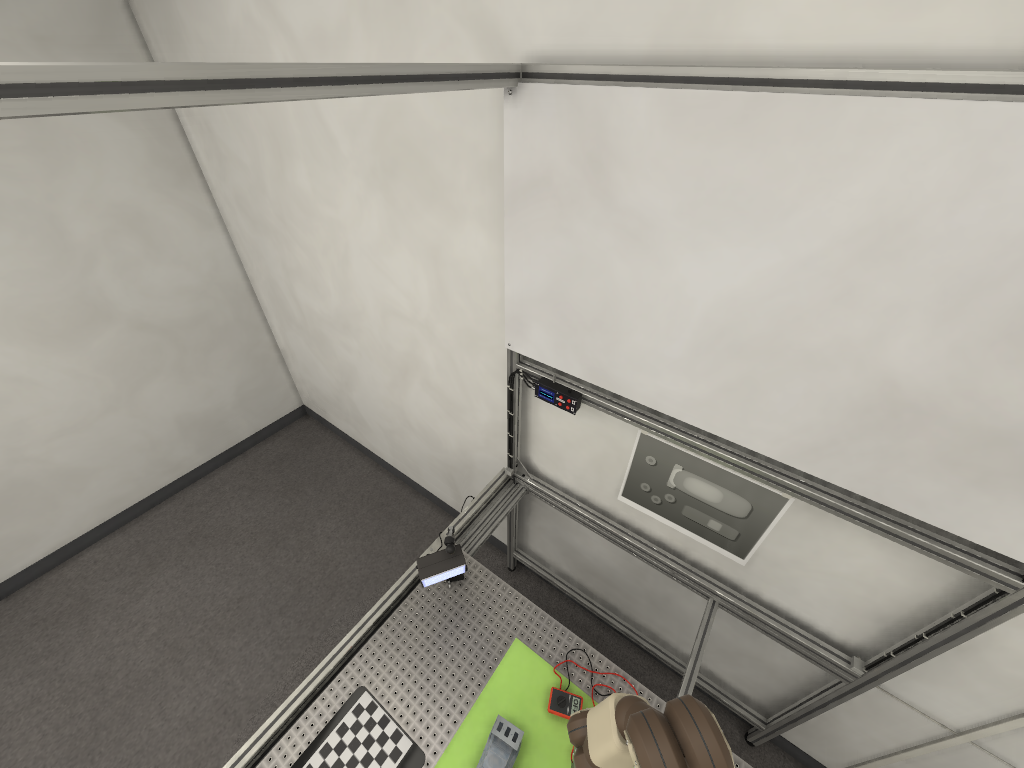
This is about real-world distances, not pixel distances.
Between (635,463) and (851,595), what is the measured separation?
0.667 m

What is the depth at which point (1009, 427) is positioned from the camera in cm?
67.0

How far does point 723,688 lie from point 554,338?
1.763 metres

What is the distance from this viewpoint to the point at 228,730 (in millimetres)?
1736

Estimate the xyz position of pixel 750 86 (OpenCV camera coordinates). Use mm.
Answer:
(392, -489, 652)

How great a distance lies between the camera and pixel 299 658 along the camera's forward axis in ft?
6.385

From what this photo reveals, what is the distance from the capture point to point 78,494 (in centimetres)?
224.8

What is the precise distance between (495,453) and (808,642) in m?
1.265

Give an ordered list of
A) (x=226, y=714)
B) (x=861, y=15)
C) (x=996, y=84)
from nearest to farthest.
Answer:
(x=996, y=84) < (x=861, y=15) < (x=226, y=714)

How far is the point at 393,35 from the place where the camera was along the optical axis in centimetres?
106.4

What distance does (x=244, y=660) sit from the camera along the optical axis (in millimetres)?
1938

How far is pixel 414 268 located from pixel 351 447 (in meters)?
1.946

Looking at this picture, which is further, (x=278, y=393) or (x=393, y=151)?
(x=278, y=393)

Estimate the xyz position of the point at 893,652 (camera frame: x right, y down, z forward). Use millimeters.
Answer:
(1019, 717, 1060)

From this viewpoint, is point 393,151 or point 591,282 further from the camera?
point 393,151

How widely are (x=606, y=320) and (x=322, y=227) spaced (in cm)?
139.2

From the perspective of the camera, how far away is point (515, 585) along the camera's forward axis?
2224 mm

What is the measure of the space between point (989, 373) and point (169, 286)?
125.06 inches

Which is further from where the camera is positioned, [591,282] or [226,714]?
[226,714]

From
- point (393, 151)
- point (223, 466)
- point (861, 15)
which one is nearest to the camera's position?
point (861, 15)

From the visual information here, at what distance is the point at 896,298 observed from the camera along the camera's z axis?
671mm

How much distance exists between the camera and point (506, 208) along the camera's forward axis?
1.036 m

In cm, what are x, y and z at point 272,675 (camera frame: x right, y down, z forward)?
(-114.1, 138.9, 189.2)
